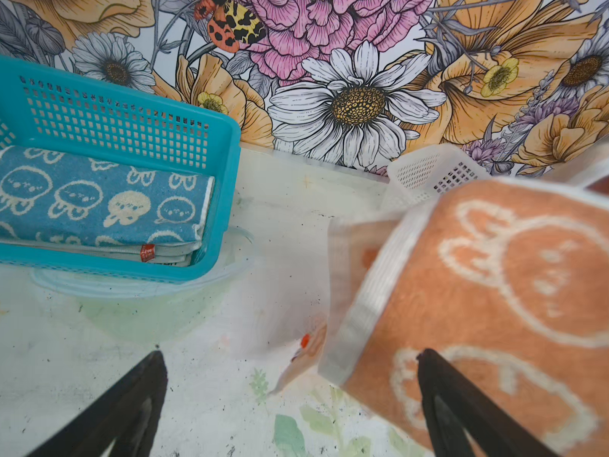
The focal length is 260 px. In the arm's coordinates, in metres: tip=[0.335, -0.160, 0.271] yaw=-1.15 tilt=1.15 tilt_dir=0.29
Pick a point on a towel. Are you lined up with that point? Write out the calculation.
Towel: pixel (48, 198)
Where the gripper would land if lowered vertically: (224, 416)
Error right in the picture: about -0.251 m
Error up in the picture: about 0.201 m
Picture right, in the arm's axes = (cos(yaw), sin(yaw)) = (cos(-1.15), sin(-1.15)) = (0.408, -0.913)
Picture up, in the arm's axes = (-sin(yaw), cos(yaw)) = (0.913, 0.408)
Move = error right * picture right + error up * picture up = -0.251 * (0.408, -0.913) + 0.201 * (0.913, 0.408) = (0.081, 0.311) m
Goal = tip + move = (0.335, -0.160) + (0.081, 0.311) = (0.416, 0.151) m
Distance to move = sqrt(0.081^2 + 0.311^2) = 0.321 m
Lined up (within 0.02 m)? 0.321 >= 0.02, so no
